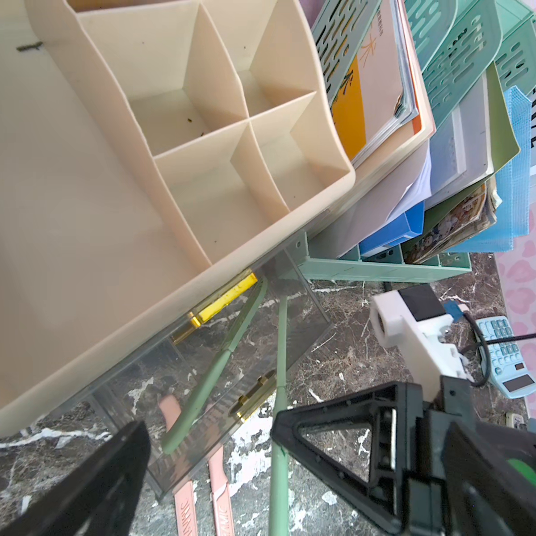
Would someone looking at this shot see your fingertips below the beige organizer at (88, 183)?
yes
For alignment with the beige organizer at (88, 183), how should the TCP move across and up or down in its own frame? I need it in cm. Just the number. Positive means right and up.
(-9.8, 5.7)
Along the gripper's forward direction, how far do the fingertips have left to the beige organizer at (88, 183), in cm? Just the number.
8.2
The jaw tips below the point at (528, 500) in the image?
no
